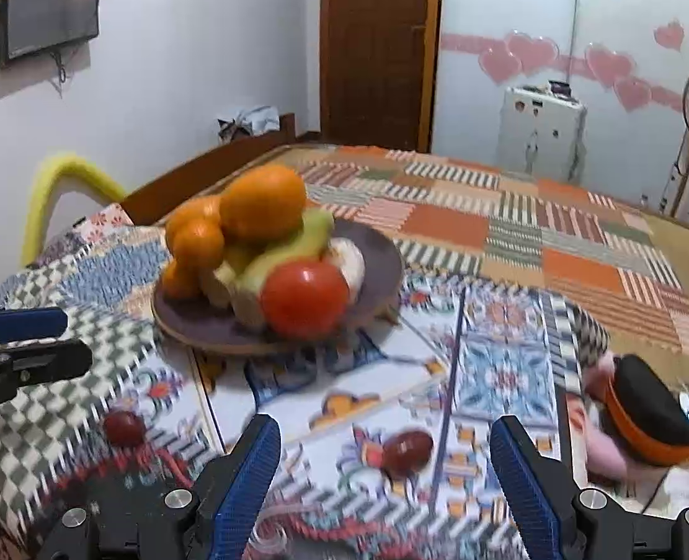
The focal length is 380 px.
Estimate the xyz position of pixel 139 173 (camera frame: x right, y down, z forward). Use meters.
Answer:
(-0.899, -0.484, 1.467)

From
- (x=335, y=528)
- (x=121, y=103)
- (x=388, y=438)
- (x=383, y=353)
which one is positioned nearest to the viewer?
(x=335, y=528)

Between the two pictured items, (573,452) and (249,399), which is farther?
(249,399)

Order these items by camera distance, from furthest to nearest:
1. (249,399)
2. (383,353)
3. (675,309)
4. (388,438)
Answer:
(675,309) > (383,353) > (249,399) > (388,438)

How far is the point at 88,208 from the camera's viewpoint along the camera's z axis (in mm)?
1245

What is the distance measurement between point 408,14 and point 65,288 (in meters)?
2.669

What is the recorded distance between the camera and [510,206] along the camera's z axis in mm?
931

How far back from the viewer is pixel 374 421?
19.8 centimetres

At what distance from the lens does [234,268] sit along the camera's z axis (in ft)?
0.858

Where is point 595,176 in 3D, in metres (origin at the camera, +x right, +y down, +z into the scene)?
(1.333, -0.613, 1.718)

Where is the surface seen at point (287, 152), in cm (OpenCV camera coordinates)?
(-21.3, -46.8, 134.8)

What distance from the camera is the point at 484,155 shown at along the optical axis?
6.423ft

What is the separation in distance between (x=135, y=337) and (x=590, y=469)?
0.460m

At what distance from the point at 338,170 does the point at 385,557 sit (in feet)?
3.638

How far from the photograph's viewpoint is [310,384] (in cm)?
22.2

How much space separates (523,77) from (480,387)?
6.589ft

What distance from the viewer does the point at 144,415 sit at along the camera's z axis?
0.658 feet

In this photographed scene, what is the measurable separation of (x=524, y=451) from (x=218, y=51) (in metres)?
2.198

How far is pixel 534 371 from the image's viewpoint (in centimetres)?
22.1

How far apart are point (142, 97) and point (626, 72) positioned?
2281 mm

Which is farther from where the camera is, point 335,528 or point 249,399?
point 249,399

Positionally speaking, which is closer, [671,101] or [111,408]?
[111,408]

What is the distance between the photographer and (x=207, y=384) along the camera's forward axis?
0.222 m
